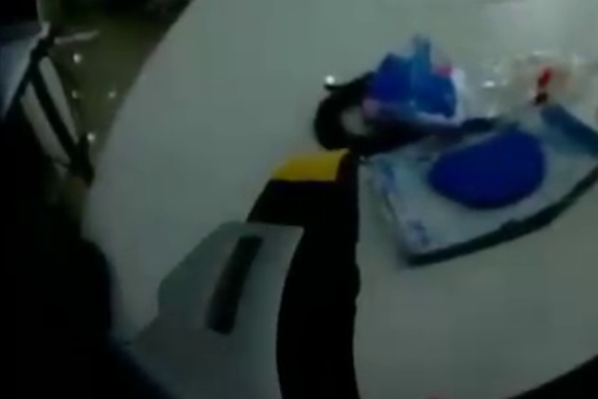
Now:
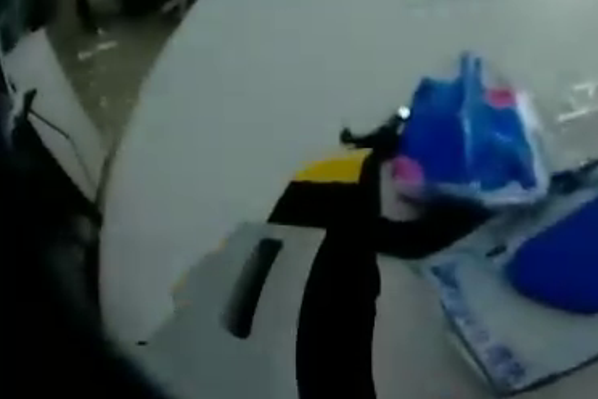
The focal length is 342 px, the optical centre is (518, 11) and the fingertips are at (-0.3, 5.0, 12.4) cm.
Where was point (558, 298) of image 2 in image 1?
[461, 195]
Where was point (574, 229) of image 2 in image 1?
[482, 153]
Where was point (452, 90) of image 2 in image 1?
[407, 61]
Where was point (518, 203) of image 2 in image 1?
[440, 126]
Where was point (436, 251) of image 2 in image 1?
[380, 152]
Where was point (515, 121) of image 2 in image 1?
[449, 82]
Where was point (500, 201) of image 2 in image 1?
[428, 122]
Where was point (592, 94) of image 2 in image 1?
[505, 65]
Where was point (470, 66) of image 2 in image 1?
[420, 45]
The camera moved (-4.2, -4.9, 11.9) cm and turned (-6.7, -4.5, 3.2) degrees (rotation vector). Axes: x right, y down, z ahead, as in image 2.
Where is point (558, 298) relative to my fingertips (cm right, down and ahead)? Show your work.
In image 1: (461, 195)
Lens distortion: too large to triangulate
Depth ≈ 14.7 cm
Right of the camera ≈ 2.3 cm
Down from the camera ≈ 16.9 cm
Offset = (right, down, depth) - fingertips = (2.3, 16.9, 14.7) - (-0.3, 5.0, 12.4) = (2.6, 11.9, 2.3) cm
Between the fingers? no
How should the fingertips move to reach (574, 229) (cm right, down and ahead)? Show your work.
In image 1: (482, 153)
Lens distortion: too large to triangulate
Depth ≈ 19.2 cm
Right of the camera ≈ 3.7 cm
Down from the camera ≈ 14.5 cm
Offset = (right, down, depth) - fingertips = (3.7, 14.5, 19.2) - (-0.3, 5.0, 12.4) = (4.0, 9.5, 6.8) cm
Between the fingers? no
